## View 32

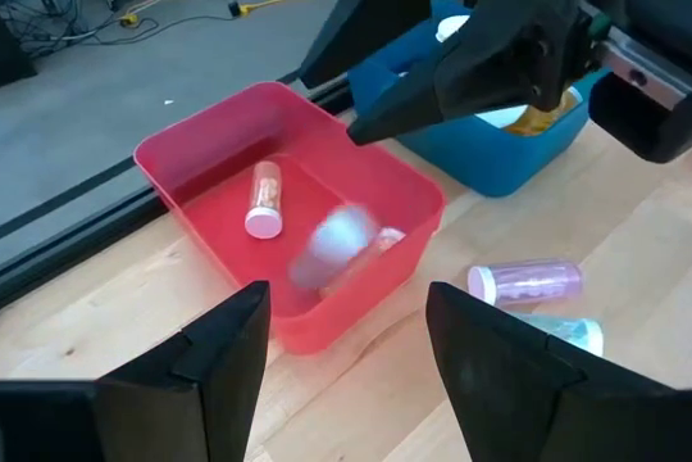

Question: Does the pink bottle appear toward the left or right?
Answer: Right.

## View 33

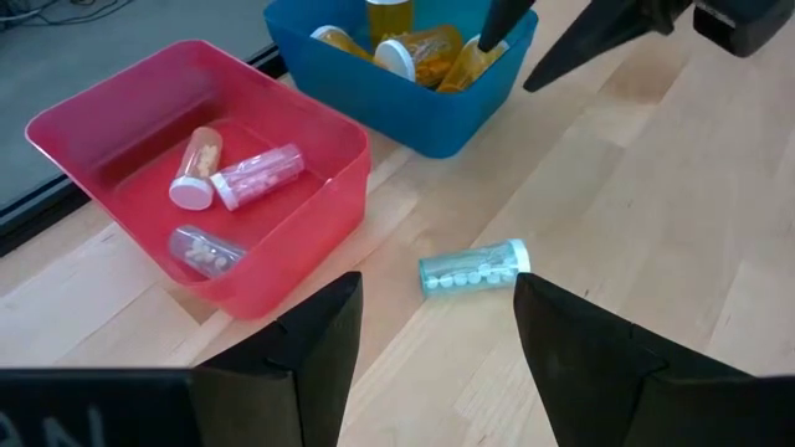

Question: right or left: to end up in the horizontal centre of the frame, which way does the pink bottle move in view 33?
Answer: Right.

